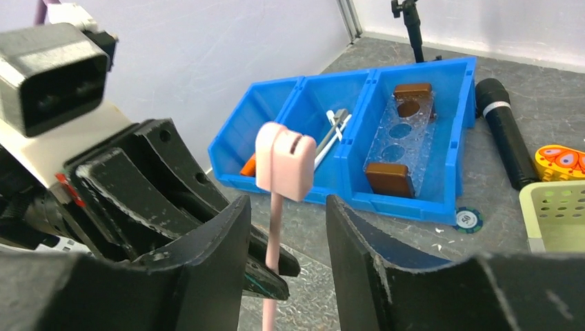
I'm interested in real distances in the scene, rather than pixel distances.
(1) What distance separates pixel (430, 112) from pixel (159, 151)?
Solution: around 427 millimetres
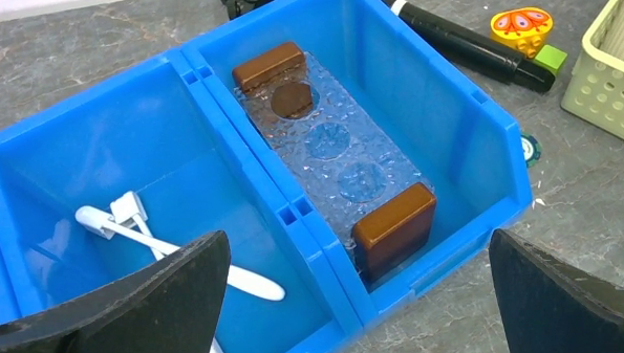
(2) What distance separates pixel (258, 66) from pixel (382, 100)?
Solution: around 118 millimetres
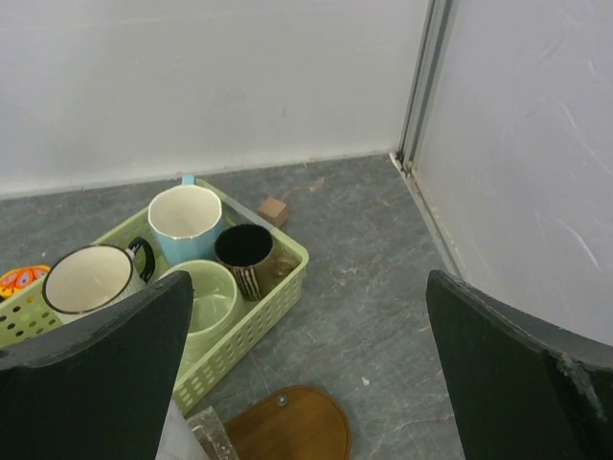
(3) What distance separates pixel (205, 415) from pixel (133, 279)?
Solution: around 175 millimetres
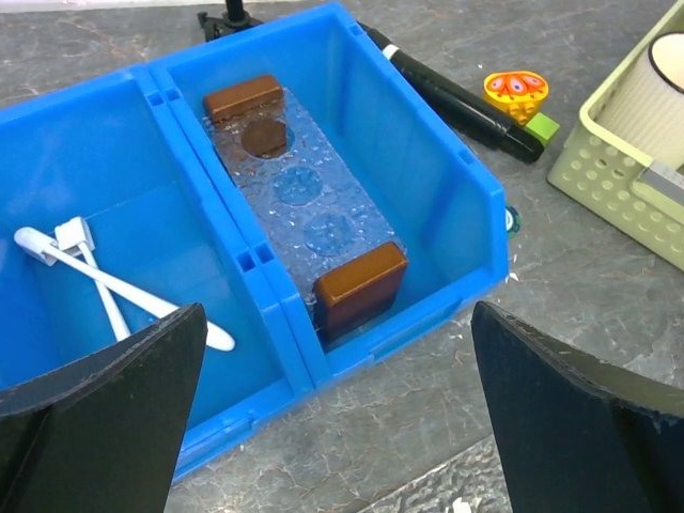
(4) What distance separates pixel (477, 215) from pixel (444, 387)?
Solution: around 126 millimetres
